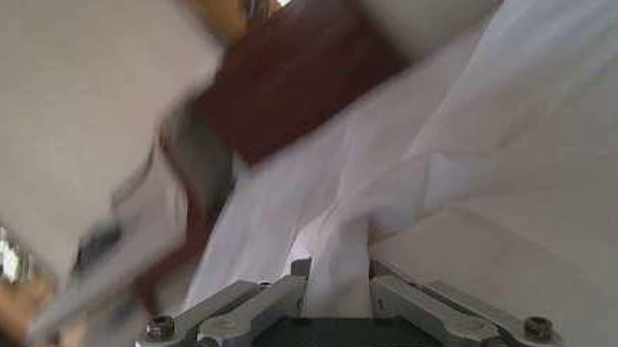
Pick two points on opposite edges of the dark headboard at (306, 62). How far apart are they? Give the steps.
Actual span ~ 107.9 cm
Opposite edges: (212, 127), (371, 19)
Span in the image = sqrt((371 - 212)**2 + (127 - 19)**2) = 192 px
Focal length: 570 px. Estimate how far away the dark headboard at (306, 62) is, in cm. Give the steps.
Depth = focal length * actual span / span in the image = 570 * 107.9 / 192 = 320.3 cm
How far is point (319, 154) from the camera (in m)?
1.489
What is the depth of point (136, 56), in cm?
360.8
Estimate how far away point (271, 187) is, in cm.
154.6
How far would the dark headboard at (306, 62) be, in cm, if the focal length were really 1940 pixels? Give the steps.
Depth = focal length * actual span / span in the image = 1940 * 107.9 / 192 = 1090.2 cm
